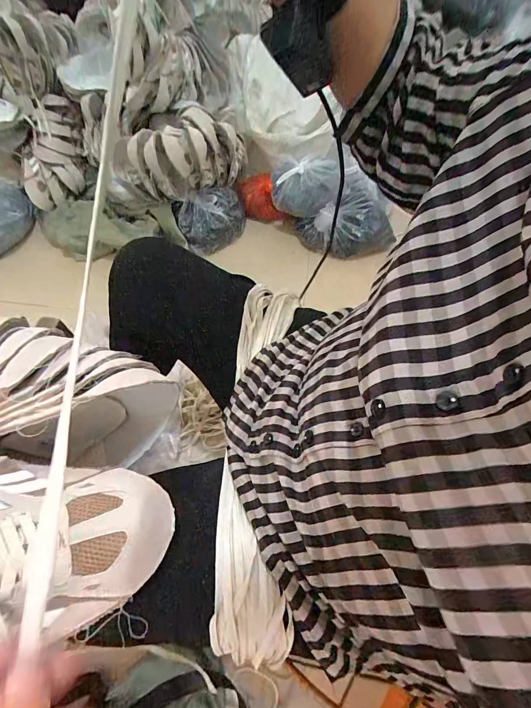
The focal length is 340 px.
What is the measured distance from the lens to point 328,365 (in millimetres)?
303

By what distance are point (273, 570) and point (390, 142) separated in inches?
16.56

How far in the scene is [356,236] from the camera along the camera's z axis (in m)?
1.048

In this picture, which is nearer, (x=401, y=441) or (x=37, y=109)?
(x=401, y=441)

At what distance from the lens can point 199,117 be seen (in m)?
0.867

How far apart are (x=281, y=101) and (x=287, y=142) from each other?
0.145m

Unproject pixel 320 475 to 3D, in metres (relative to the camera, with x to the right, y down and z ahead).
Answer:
(0.044, 0.098, 0.273)

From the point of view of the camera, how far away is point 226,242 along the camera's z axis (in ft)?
3.703

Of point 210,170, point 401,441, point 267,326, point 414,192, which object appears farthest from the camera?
point 210,170

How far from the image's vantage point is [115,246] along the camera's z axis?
1.070 metres

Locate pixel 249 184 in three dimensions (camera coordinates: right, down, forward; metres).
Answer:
(-0.052, -0.536, 1.065)

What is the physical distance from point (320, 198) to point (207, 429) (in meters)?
0.757

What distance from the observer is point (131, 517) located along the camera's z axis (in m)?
0.284

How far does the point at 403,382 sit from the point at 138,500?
24.2 centimetres

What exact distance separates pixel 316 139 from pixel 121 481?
1124 mm

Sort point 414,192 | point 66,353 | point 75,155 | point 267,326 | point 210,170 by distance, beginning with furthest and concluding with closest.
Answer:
1. point 75,155
2. point 210,170
3. point 267,326
4. point 66,353
5. point 414,192

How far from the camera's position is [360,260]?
42.03 inches

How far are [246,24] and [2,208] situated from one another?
114.9 cm

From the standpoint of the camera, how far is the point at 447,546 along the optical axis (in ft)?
0.547

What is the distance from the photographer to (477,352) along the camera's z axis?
0.637ft

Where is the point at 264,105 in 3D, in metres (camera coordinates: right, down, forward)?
(-0.003, -0.790, 1.075)

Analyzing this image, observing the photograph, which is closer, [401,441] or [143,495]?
[401,441]
